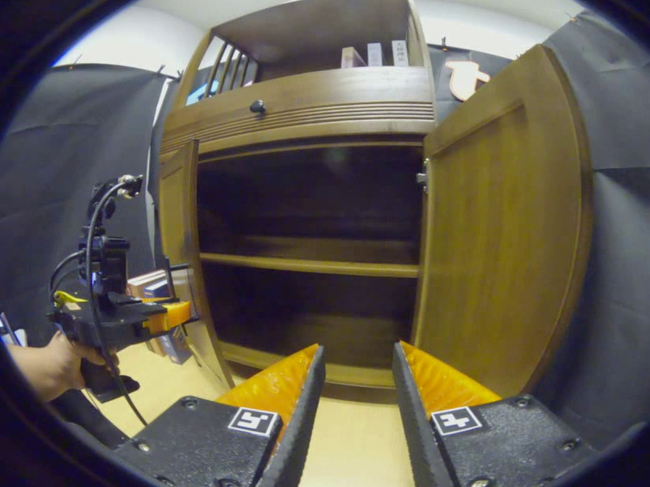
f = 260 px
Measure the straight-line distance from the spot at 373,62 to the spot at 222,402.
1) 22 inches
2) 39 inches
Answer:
1)
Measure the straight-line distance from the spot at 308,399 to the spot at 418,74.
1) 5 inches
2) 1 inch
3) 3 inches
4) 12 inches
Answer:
4)
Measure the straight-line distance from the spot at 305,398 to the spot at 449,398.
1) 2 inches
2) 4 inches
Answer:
1)
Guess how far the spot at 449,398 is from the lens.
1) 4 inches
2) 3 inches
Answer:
2)
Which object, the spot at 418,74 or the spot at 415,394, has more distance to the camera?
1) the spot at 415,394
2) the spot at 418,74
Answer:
2)
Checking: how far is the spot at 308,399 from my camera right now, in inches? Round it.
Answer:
3 inches
